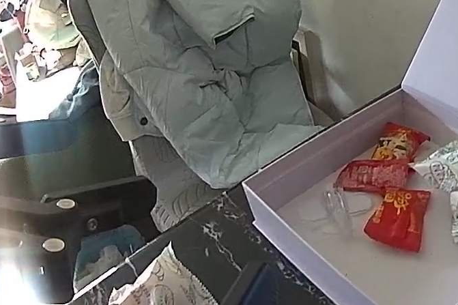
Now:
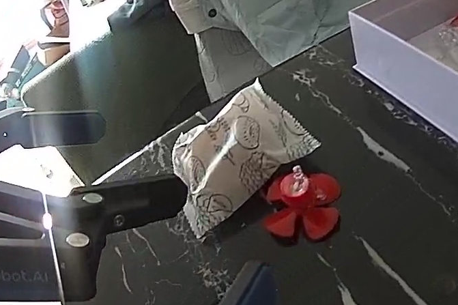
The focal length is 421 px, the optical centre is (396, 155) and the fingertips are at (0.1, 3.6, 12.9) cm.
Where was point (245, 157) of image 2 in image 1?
out of view
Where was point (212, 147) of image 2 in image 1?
out of view
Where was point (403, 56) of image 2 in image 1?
[283, 232]
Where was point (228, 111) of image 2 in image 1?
[148, 278]
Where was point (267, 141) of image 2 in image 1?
out of view
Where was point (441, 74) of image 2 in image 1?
[311, 257]
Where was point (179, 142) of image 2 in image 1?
[112, 299]
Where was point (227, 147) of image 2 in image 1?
out of view
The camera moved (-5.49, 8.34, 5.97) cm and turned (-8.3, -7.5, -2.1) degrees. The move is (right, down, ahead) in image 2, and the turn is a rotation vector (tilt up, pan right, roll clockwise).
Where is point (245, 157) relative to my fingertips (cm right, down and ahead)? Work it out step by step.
Same point in image 1: out of view, so can't triangulate
Depth by eye ≈ 26.5 cm
Right of the camera ≈ -10.0 cm
Down from the camera ≈ 0.1 cm
Offset = (right, down, depth) - fingertips = (-10.0, 0.1, 26.5) - (0.1, 3.6, 12.9) = (-10.1, -3.5, 13.6) cm
Is that point where the fingertips would close? no
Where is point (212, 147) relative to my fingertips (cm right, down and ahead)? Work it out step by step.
Same point in image 1: out of view, so can't triangulate
Depth by eye ≈ 26.7 cm
Right of the camera ≈ -12.6 cm
Down from the camera ≈ -0.6 cm
Offset = (right, down, depth) - fingertips = (-12.6, -0.6, 26.7) - (0.1, 3.6, 12.9) = (-12.7, -4.2, 13.8) cm
Is that point where the fingertips would close? no
